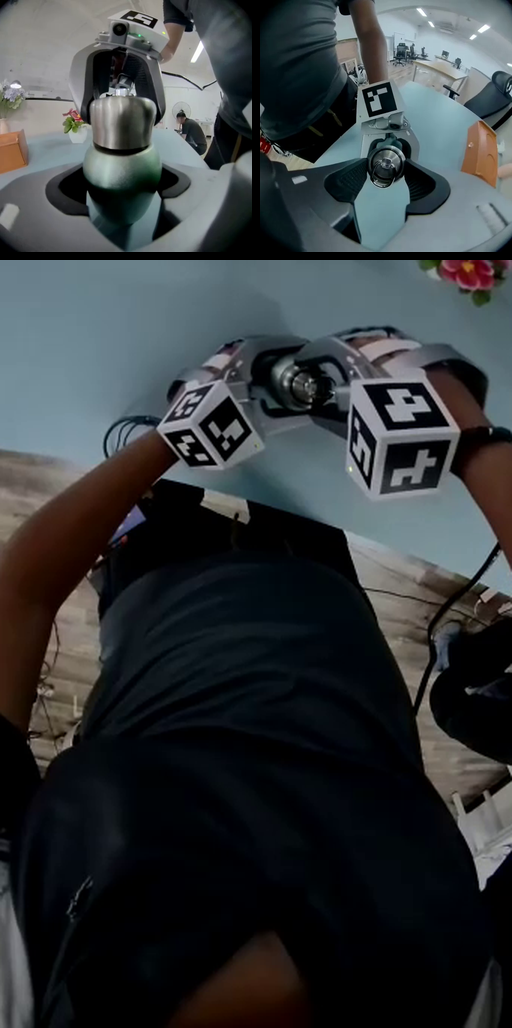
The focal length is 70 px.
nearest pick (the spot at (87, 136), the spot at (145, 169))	the spot at (145, 169)
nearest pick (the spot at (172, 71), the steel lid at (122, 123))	the steel lid at (122, 123)
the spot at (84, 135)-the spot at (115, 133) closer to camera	the spot at (115, 133)
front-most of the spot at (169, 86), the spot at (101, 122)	the spot at (101, 122)
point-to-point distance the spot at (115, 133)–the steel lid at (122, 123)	0.011 m
